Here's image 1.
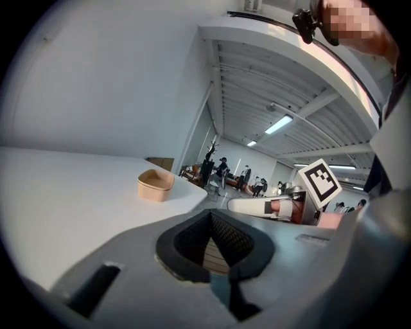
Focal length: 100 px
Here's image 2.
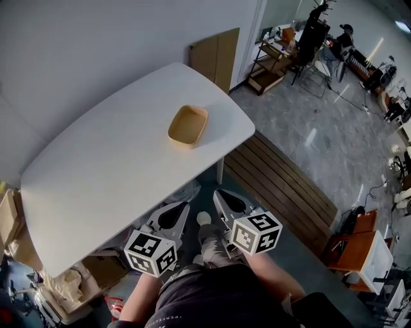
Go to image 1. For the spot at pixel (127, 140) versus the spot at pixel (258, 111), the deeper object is the spot at pixel (258, 111).
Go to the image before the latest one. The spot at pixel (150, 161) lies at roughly 3.2 ft from the camera.
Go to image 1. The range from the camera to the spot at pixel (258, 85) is 4.7 ft.
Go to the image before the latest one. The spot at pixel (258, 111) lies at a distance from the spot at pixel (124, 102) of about 9.3 ft.
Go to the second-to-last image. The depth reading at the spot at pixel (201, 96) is 5.1 ft.
